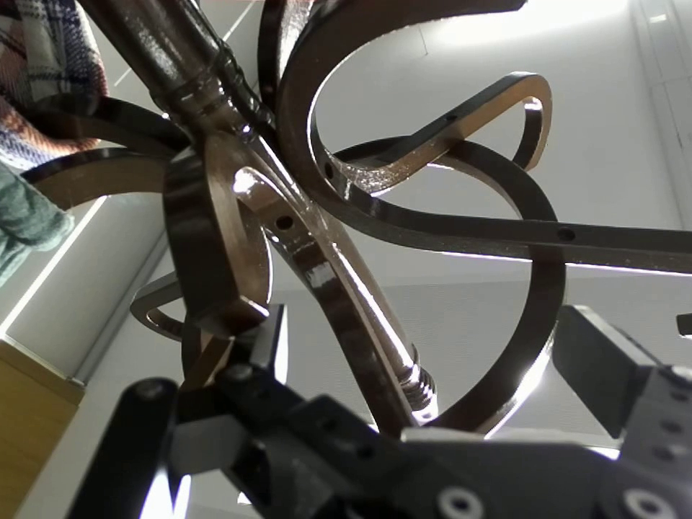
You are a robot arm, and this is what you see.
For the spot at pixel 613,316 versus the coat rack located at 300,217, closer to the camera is the coat rack located at 300,217.
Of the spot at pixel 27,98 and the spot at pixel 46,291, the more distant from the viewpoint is the spot at pixel 46,291.
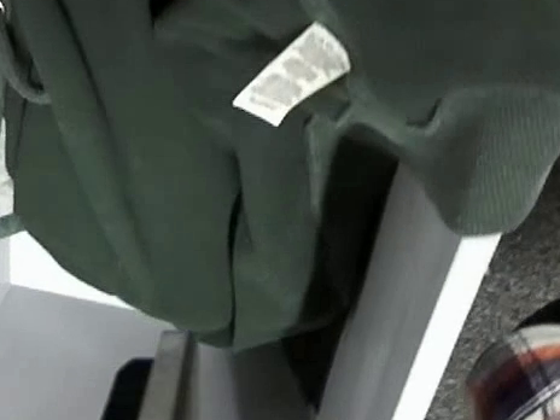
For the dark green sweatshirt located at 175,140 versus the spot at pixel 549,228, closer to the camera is the dark green sweatshirt located at 175,140.
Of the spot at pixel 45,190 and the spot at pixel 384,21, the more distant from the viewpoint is the spot at pixel 45,190.
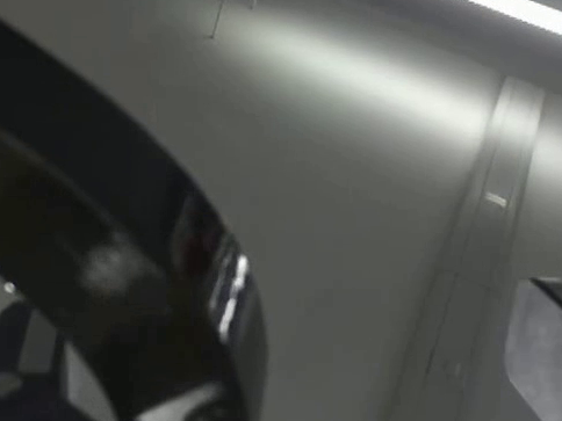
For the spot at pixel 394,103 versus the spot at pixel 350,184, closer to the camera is the spot at pixel 350,184.
